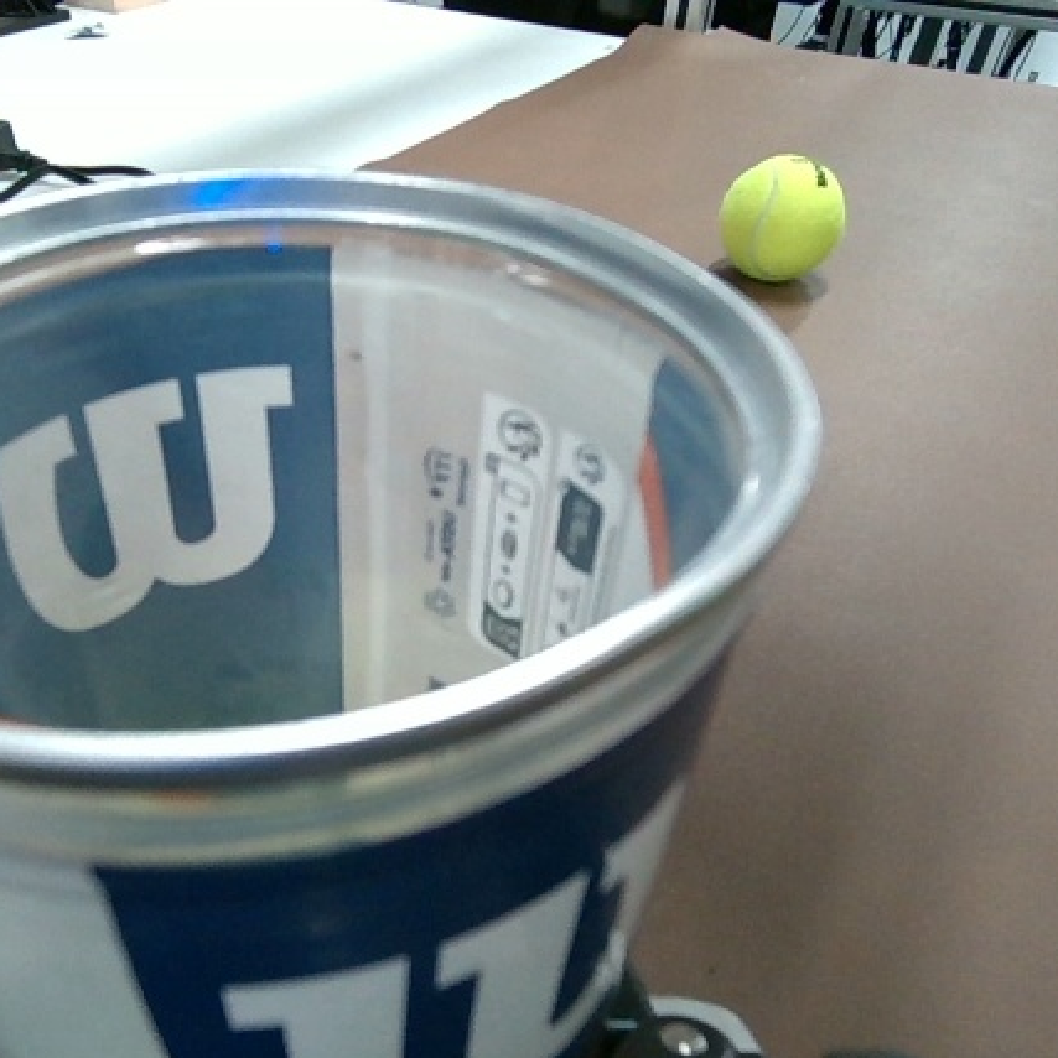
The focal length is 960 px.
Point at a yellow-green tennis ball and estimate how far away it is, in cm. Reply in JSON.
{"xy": [784, 216], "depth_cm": 52.3}
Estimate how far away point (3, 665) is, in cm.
13.2
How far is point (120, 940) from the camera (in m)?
0.07
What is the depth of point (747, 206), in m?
0.53
